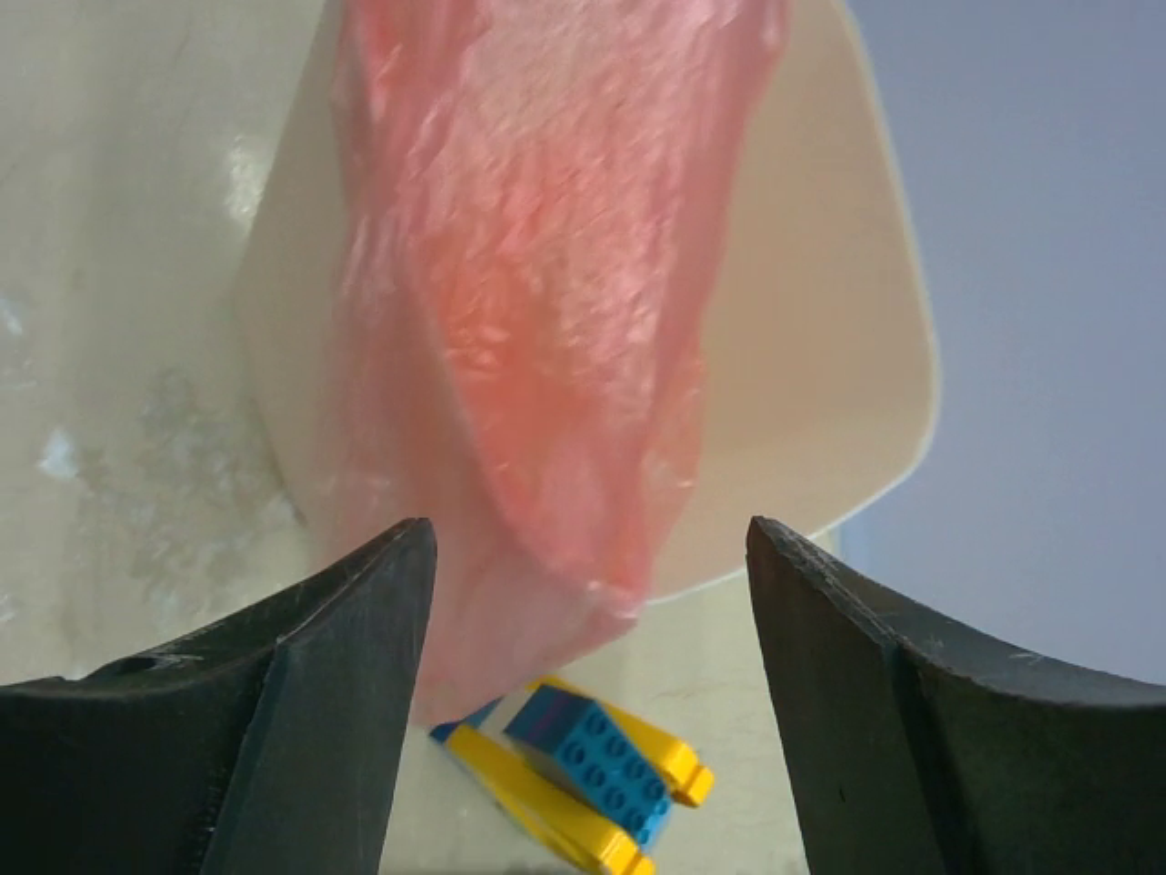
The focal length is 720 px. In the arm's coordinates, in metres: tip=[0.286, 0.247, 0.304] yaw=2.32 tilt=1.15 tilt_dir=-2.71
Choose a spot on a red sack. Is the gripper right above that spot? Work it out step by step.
Red sack: at (540, 150)
Going straight down, the gripper lands at: (537, 538)
Error right in the image ≈ -0.007 m
Error up in the image ≈ 0.091 m
Image right, in the arm's axes = (cos(yaw), sin(yaw)) = (cos(2.32), sin(2.32)) = (-0.681, 0.732)
Image up, in the arm's axes = (-sin(yaw), cos(yaw)) = (-0.732, -0.681)
Move = error right × image right + error up × image up = -0.007 × (-0.681, 0.732) + 0.091 × (-0.732, -0.681) = (-0.062, -0.067) m
Target = tip + move = (0.286, 0.247) + (-0.062, -0.067) = (0.224, 0.180) m
Distance to move = √((-0.062)² + (-0.067)²) = 0.091 m
Lined up (within 0.02 m)? 0.091 ≥ 0.02, so no
